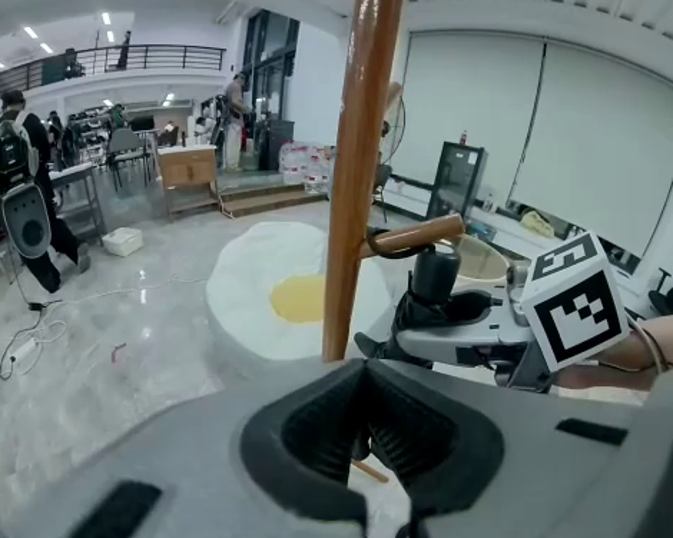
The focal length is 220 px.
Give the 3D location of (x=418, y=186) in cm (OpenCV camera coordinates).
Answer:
(113.9, -115.4, 272.6)

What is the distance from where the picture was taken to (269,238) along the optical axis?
120.6 centimetres

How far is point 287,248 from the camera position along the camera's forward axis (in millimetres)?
1227

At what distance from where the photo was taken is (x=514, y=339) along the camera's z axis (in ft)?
0.401

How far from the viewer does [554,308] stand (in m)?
0.098

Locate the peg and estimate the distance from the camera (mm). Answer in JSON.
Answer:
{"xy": [414, 235], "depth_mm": 156}

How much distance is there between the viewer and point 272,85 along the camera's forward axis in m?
4.139

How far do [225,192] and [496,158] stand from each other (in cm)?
324.6

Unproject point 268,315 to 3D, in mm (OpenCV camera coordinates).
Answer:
(-284, 195, 886)

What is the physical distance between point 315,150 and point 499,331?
331.5 cm

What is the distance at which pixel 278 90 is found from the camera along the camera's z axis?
4.062 meters

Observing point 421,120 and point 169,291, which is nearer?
point 169,291

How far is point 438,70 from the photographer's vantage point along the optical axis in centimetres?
188.6

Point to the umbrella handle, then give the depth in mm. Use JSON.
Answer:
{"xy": [436, 281], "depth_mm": 180}

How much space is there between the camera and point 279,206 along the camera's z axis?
103.02 inches

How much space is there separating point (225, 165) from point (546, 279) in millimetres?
3805

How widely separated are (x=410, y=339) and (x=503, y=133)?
2833mm

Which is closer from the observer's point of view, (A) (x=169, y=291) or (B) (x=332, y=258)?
(B) (x=332, y=258)

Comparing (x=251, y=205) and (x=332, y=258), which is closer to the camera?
(x=332, y=258)
